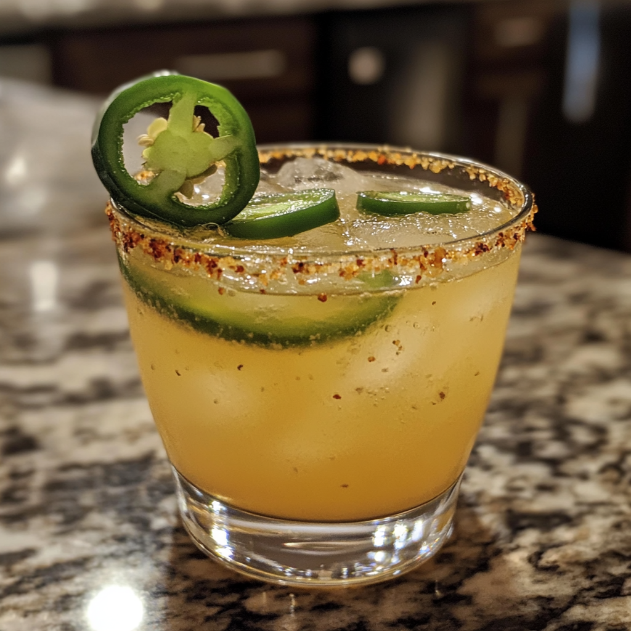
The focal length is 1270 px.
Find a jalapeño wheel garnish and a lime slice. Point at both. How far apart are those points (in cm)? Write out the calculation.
Jalapeño wheel garnish: at (178, 150), depth ≈ 25.6 cm
Lime slice: at (262, 308), depth ≈ 24.8 cm
Difference in the image plane ≈ 3.6 cm
Depth difference = 25.6 − 24.8 = 0.8 cm
Straight-line distance = √(difference in the image plane² + depth difference²) = √(3.6² + 0.8²) = 3.7 cm
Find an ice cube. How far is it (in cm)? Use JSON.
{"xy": [320, 175], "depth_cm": 30.2}
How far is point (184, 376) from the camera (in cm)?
26.5
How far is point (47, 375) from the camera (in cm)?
36.9
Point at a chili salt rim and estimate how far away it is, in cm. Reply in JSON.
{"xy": [339, 260], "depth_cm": 23.9}
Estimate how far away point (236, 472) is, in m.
0.268
